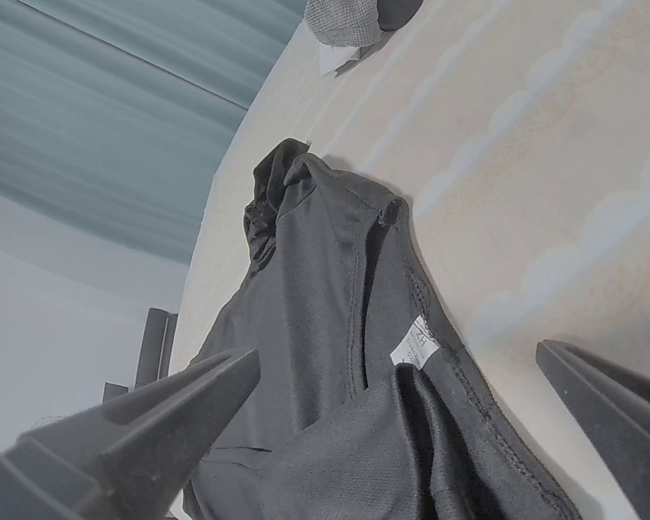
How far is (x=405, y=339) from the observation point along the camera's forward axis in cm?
14.8

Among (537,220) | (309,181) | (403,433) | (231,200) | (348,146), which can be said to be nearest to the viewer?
(537,220)

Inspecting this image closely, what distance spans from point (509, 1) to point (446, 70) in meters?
0.063

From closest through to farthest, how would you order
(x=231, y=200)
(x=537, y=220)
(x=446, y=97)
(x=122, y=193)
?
(x=537, y=220) < (x=446, y=97) < (x=231, y=200) < (x=122, y=193)

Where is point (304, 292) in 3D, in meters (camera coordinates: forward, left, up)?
(0.245, 0.016, -0.026)

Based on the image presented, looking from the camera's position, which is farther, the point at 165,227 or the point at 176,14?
the point at 165,227

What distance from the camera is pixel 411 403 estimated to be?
0.131 meters

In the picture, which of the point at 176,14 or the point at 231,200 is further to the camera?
the point at 176,14

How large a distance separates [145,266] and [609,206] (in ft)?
9.467

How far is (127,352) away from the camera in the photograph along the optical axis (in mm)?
2217

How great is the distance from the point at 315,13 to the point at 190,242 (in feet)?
8.329

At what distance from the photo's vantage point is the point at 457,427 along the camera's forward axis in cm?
11.0

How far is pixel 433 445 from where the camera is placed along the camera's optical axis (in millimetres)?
115

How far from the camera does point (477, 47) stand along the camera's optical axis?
141 mm

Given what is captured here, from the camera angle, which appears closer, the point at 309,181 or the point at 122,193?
the point at 309,181

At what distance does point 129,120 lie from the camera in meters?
1.577

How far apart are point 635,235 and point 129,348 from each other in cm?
279.1

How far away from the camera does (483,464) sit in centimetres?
9.5

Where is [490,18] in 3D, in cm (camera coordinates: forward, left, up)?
(13.5, -10.0, 15.1)

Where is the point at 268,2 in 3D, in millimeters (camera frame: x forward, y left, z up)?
(1101, 320, 1146)

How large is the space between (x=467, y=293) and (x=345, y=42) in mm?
275

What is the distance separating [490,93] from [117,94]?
199.2 centimetres

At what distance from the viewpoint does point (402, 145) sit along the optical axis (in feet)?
0.620
